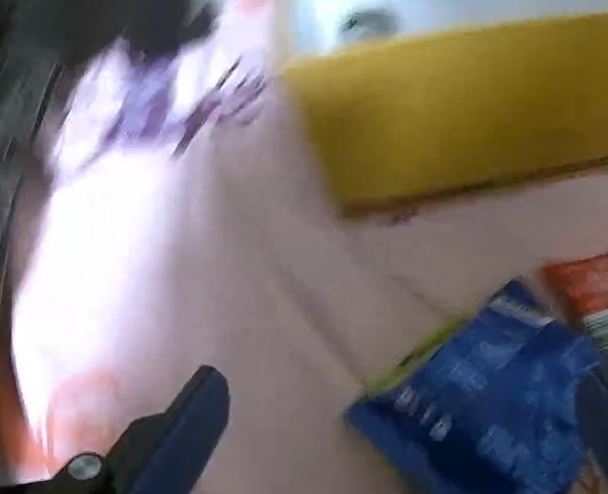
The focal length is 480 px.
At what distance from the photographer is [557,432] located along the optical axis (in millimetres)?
146

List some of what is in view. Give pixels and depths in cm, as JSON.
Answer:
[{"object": "box", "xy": [557, 88], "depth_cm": 19.0}, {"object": "cloth", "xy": [215, 290], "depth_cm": 28.1}, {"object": "blue snack packet", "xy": [479, 429], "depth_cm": 15.6}]

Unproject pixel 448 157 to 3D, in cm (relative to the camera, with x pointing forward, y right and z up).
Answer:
(23.0, 7.2, 4.6)

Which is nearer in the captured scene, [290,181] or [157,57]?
[290,181]

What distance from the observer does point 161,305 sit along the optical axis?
288 mm

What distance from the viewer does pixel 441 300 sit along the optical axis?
234 millimetres

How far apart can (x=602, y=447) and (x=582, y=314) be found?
13.2 centimetres

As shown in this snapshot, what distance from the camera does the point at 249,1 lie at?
464 mm

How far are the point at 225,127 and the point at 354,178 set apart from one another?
151 millimetres

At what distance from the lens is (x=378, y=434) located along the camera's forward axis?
0.181 meters

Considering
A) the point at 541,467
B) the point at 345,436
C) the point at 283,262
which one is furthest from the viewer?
the point at 283,262

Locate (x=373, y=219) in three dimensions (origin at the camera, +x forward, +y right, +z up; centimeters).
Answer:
(27.1, 4.0, 1.6)

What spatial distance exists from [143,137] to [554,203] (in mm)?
319

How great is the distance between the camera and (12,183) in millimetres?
318

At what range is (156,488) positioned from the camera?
7.7 centimetres

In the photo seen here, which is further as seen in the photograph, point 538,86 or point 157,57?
point 157,57

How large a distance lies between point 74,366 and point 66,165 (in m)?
0.207

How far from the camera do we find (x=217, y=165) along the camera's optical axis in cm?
33.5
